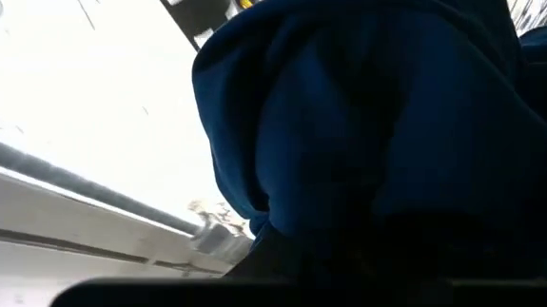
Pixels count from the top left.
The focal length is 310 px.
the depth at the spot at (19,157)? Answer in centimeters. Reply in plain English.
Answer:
From the lens, the spot at (19,157) is about 113.4 centimeters away.
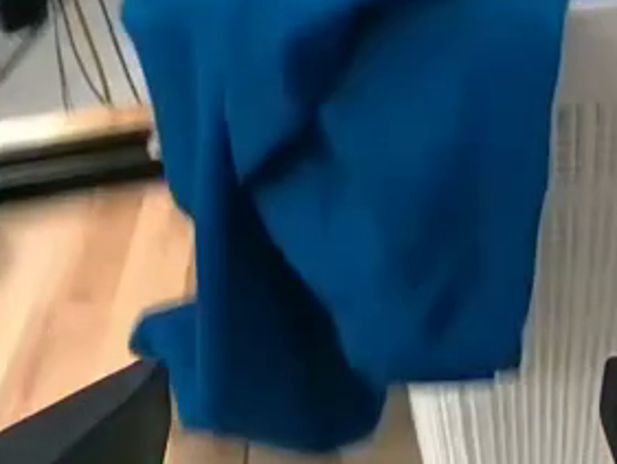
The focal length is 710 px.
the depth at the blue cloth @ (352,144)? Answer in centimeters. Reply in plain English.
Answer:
From the lens, the blue cloth @ (352,144) is about 14.9 centimeters away.
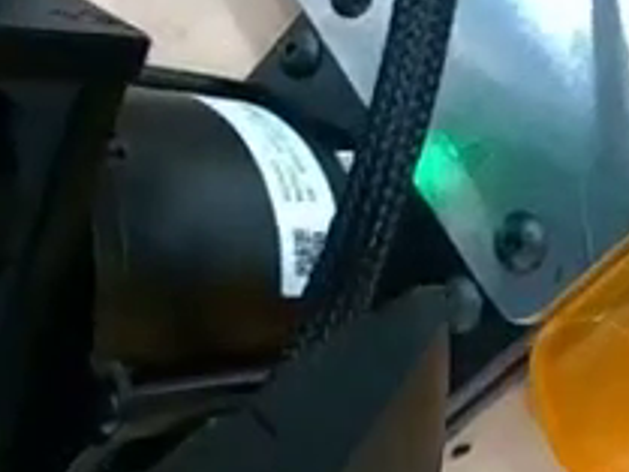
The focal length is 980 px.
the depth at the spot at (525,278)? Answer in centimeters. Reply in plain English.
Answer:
From the lens, the spot at (525,278) is about 14.5 centimeters away.
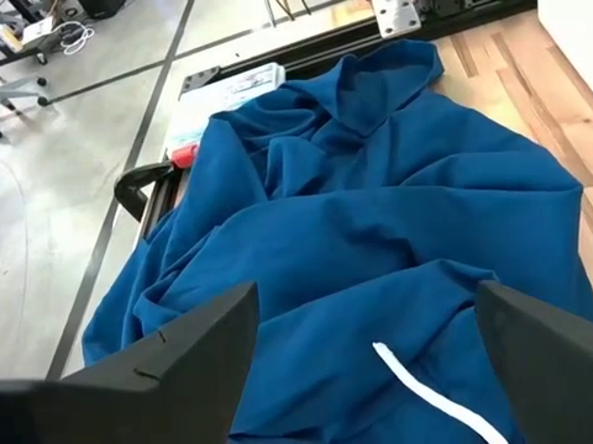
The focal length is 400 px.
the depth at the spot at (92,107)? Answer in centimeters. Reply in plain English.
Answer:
From the lens, the spot at (92,107) is about 296.7 centimeters away.
